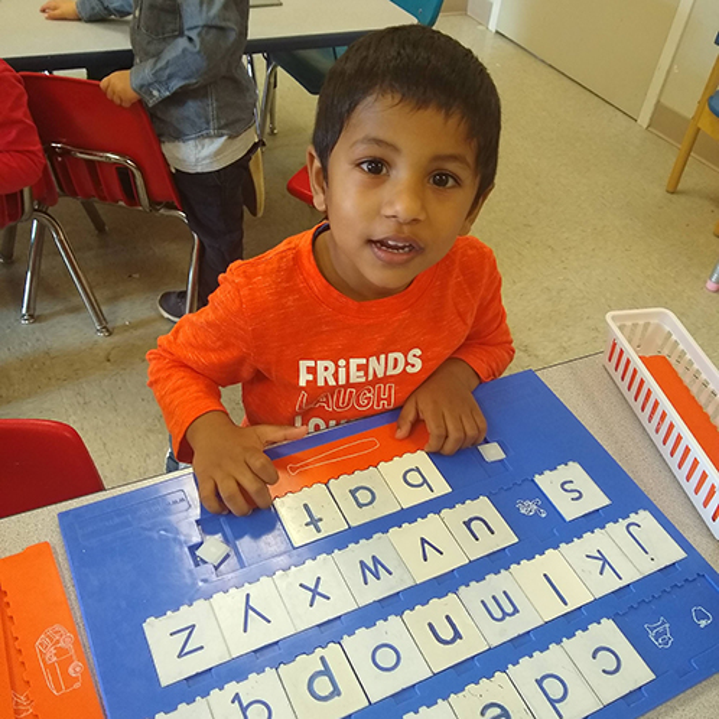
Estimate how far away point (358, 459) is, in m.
0.66
